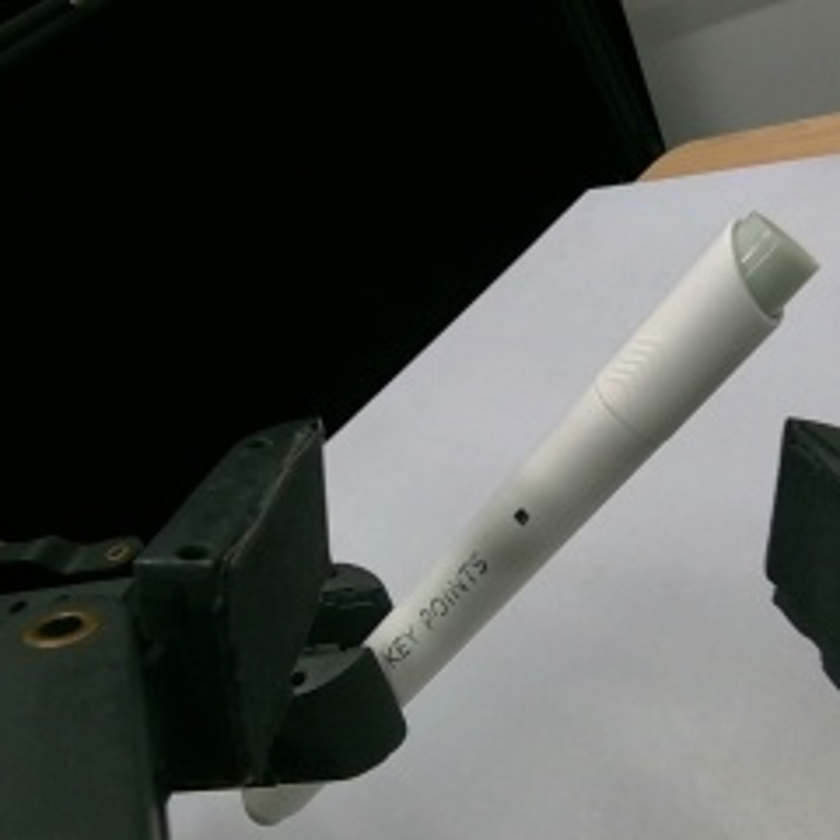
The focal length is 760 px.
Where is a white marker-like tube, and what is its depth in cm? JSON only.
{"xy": [715, 316], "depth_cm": 8.6}
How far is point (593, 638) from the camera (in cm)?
26.0
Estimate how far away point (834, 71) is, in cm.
144.2
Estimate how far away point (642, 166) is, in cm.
152.4
